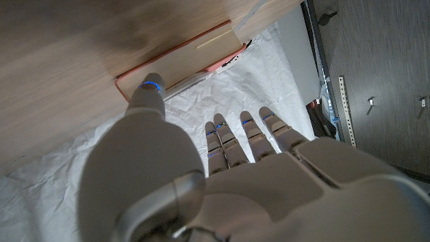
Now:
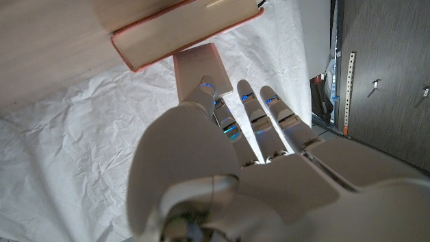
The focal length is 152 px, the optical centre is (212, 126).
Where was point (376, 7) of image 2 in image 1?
[351, 38]
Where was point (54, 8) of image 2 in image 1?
[67, 55]
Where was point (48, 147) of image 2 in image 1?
[49, 201]
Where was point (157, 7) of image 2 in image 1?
[155, 51]
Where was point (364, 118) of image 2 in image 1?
[370, 136]
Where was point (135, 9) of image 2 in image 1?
[136, 54]
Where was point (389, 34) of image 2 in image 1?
[369, 57]
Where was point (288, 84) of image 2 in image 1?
[285, 111]
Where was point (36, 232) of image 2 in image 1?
out of view
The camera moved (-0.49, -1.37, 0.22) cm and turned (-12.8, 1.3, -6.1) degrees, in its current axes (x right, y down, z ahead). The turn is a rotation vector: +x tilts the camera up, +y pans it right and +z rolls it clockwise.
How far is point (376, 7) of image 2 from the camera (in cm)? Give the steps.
Match in image 1: (351, 38)
Lens distortion: small, but non-square pixels can throw off triangulation
Estimated depth ≈ 117.3 cm
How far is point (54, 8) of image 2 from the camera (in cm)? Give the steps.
Match in image 1: (67, 55)
Lens distortion: small, but non-square pixels can throw off triangulation
Estimated depth ≈ 7.4 cm
